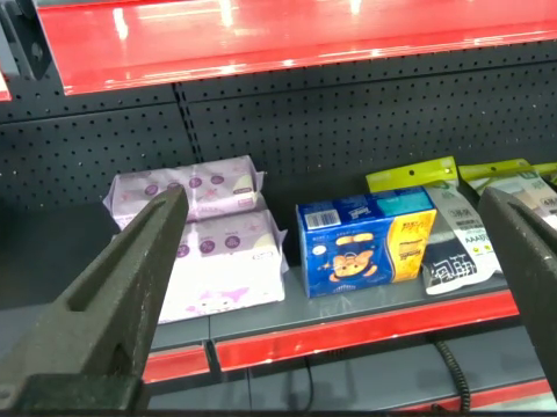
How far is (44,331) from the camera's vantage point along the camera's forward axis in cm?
7.6

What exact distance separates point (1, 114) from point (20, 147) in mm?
57

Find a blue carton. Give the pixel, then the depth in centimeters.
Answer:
(366,242), 45.5 centimeters

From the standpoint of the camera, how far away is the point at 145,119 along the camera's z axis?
24.45 inches

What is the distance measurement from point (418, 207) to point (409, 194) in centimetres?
2.5

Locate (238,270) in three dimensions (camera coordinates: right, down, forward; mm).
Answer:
(-48, 77, 477)

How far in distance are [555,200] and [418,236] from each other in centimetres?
30.2

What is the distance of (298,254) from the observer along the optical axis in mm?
593

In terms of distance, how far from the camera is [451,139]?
2.327ft

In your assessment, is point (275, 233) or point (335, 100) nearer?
point (275, 233)

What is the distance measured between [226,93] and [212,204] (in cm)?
18.2

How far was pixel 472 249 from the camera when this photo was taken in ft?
1.703

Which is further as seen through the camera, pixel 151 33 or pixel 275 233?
pixel 275 233

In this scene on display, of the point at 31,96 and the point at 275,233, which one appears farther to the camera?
the point at 31,96

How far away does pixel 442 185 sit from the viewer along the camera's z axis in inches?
24.23

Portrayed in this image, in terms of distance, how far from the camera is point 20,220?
0.696 meters

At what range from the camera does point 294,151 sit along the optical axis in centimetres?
68.9

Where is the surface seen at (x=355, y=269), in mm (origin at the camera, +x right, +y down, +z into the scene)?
(103, 80, 494)
